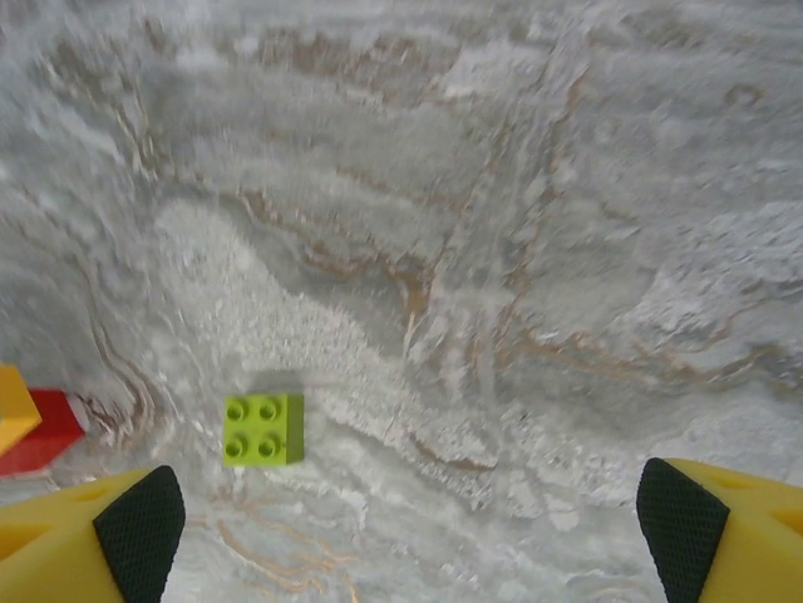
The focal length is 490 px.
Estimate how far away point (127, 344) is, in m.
0.27
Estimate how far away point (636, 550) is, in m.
0.20
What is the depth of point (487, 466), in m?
0.22
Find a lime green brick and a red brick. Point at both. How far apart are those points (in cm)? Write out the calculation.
Lime green brick: pixel (262, 429), depth: about 22.1 cm
Red brick: pixel (44, 431), depth: about 24.1 cm
Gap across the image: about 11.5 cm
Depth gap = 24.1 - 22.1 = 2.0 cm
Total distance = sqrt(gap across the image^2 + depth gap^2) = sqrt(11.5^2 + 2.0^2) = 11.7 cm
